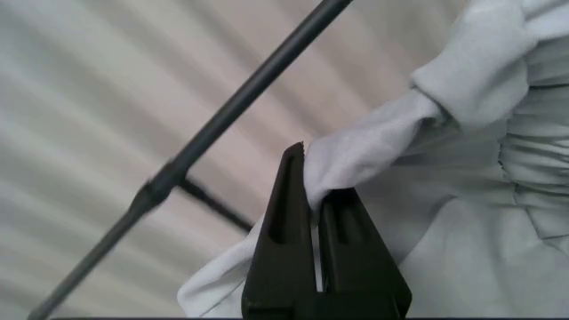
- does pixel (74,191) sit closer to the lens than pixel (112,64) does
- nope
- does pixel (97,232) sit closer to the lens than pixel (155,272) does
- yep
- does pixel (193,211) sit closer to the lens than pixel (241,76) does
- nope
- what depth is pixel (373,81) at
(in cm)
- 106.6 centimetres
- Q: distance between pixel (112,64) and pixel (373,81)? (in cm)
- 88.6 centimetres
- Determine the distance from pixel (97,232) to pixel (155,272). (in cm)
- 31.5 centimetres
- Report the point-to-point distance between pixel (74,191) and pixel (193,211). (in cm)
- 42.8 centimetres
